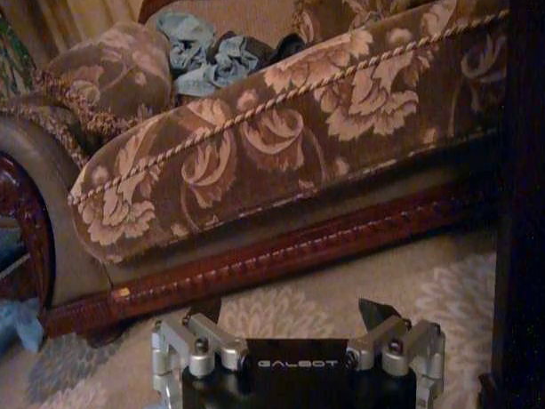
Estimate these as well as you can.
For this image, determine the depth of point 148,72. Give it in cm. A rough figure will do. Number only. 87
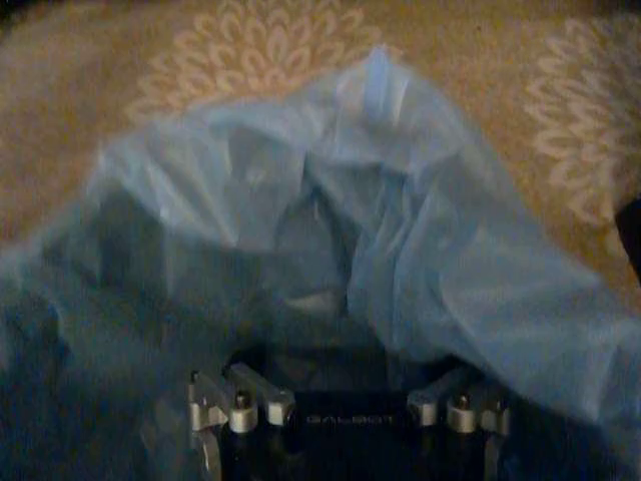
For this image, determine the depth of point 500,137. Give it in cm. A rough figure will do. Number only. 46
